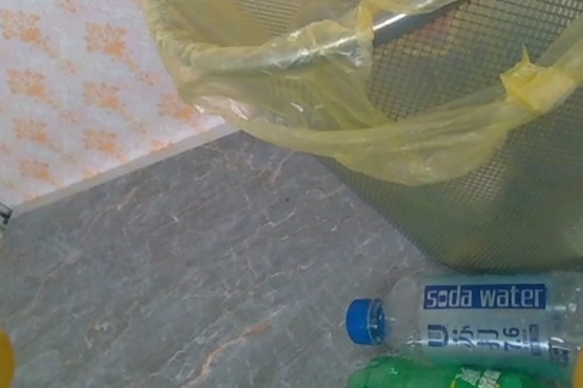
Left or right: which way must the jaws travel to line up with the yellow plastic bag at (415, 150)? Right.
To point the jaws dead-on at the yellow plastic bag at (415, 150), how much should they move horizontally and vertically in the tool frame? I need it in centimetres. 4.5cm to the right, then 2.1cm down.
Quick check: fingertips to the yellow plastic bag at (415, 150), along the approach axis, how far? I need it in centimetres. 12.1cm.
